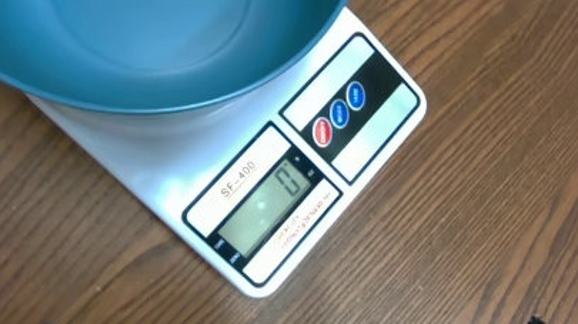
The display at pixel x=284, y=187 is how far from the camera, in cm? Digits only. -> 24.1
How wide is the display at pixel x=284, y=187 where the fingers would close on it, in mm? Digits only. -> 21
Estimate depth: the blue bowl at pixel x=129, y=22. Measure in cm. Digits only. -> 21.3
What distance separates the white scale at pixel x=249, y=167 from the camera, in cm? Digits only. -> 23.5
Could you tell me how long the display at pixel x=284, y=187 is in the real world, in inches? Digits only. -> 2.0
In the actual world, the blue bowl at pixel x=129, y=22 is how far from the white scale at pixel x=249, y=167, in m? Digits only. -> 0.088
